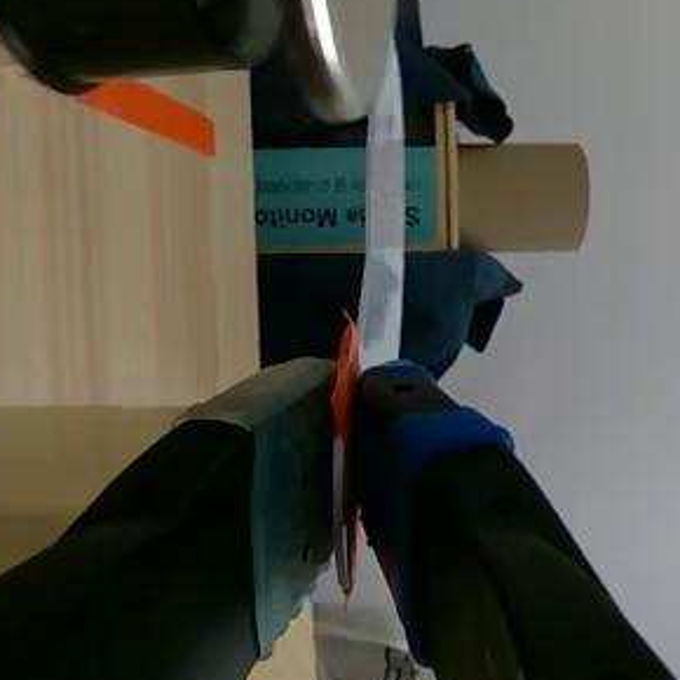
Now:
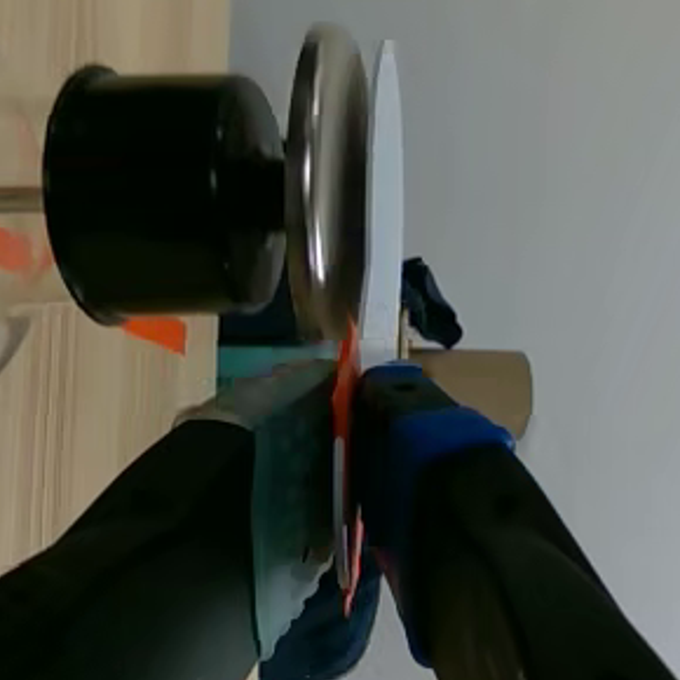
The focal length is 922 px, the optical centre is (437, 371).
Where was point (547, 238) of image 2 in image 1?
[605, 18]
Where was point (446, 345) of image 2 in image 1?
[496, 140]
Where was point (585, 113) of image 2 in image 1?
out of view
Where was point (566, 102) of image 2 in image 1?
out of view
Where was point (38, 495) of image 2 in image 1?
[68, 309]
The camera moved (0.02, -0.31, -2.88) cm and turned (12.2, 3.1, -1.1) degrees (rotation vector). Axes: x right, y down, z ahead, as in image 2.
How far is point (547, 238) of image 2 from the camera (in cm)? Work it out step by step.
In image 1: (605, 18)
Lens distortion: small
Corrected for the turn = (605, 18) rotated by (-12.2, -3.1, 1.1) degrees = (551, 234)
Parallax in x = 551 − 547 = 4 px, too small to triangulate
Estimated depth ≈ 105.9 cm
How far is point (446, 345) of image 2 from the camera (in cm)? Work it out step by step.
In image 1: (496, 140)
Lens distortion: small
Corrected for the turn = (496, 140) rotated by (-12.2, -3.1, 1.1) degrees = (447, 342)
Parallax in y = 342 − 345 = -3 px, too small to triangulate
Estimated depth ≈ 72.9 cm
